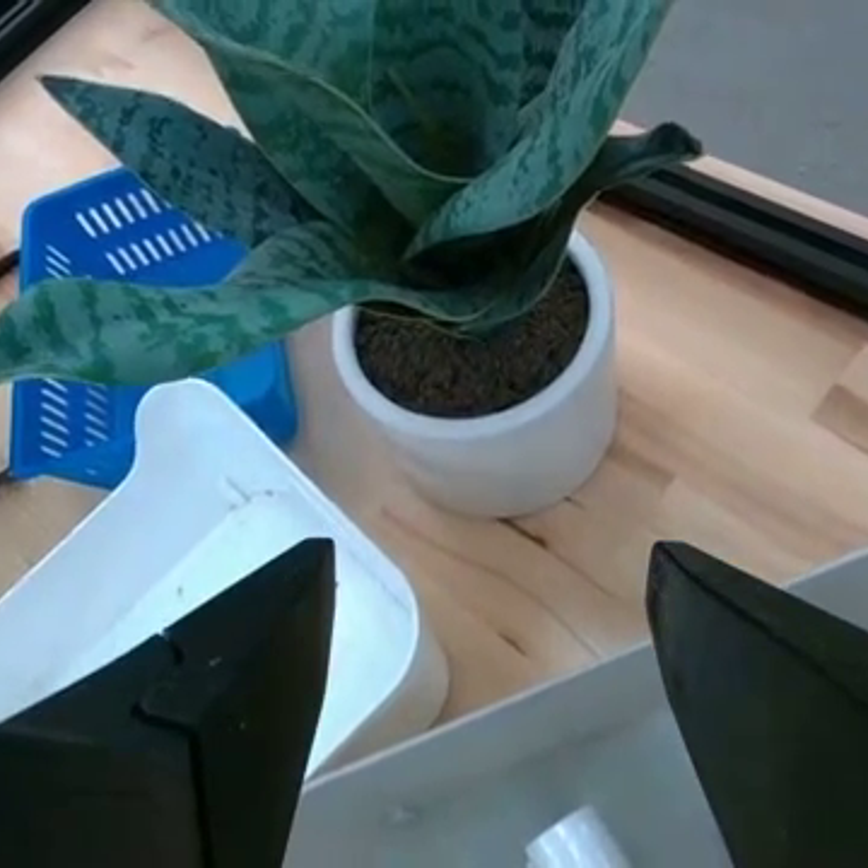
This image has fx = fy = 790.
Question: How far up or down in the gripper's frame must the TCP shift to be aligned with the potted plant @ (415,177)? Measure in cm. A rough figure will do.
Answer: up 5 cm

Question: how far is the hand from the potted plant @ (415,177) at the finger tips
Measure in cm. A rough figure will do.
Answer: 9 cm

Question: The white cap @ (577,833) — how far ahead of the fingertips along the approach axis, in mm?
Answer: 75 mm

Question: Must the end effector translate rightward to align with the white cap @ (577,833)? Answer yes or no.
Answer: yes

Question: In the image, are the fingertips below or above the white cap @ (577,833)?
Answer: above

